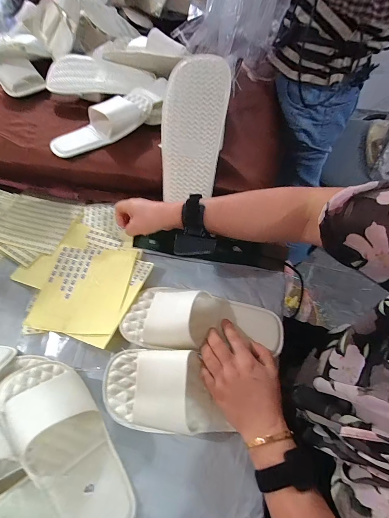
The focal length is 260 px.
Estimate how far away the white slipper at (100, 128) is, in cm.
55.9
